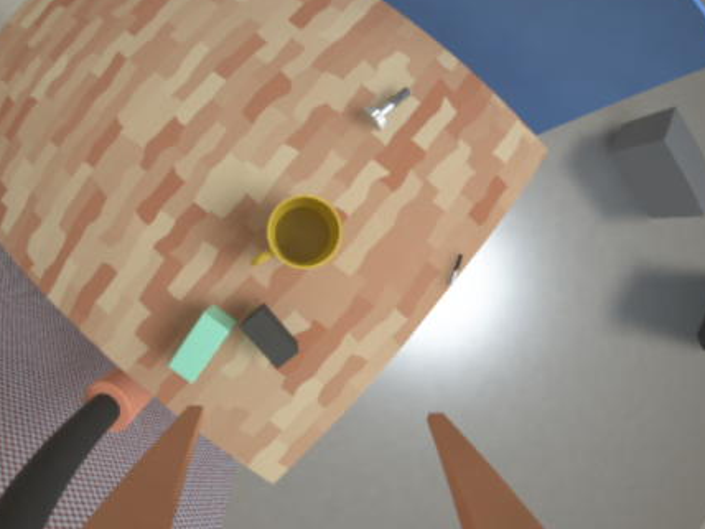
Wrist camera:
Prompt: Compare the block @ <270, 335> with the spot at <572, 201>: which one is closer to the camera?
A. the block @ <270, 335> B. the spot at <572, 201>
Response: A

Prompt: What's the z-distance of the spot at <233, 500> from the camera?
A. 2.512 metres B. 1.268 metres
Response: B

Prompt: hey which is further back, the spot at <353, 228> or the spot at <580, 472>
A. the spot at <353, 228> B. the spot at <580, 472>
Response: B

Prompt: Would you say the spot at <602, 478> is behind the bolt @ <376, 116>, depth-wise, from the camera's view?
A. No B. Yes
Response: B

